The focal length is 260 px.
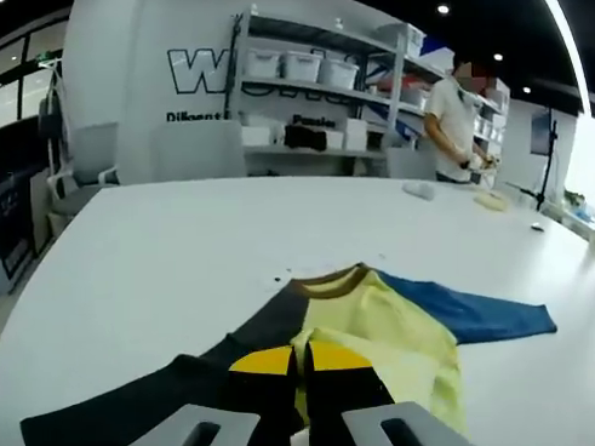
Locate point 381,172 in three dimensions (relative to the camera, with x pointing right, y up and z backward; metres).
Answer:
(0.891, 0.541, -2.621)

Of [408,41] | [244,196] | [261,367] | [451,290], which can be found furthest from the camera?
[408,41]

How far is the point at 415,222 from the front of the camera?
2.258 ft

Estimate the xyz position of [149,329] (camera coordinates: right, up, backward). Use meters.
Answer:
(-0.188, -0.132, -0.267)

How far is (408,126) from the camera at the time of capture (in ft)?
10.006

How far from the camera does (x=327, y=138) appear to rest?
2.180 m

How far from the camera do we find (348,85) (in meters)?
1.981

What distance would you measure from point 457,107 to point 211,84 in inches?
80.27

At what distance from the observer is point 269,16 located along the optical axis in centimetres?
147.9

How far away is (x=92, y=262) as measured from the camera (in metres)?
0.361

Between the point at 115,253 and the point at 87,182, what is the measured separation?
174.3 centimetres

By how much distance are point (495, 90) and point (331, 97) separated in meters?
3.645

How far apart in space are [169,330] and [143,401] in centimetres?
10.8

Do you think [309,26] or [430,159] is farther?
[309,26]

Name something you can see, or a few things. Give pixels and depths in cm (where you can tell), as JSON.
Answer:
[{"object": "white table", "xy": [173, 255], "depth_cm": 42.5}, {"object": "dark sleeve", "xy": [124, 418]}, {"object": "blue sleeve", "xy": [475, 309], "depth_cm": 34.7}, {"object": "person", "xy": [456, 121], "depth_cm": 125.6}]

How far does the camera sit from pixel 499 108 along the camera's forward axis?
3.263m

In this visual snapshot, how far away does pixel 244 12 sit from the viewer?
1.401 meters

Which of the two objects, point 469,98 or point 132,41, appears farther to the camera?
point 132,41
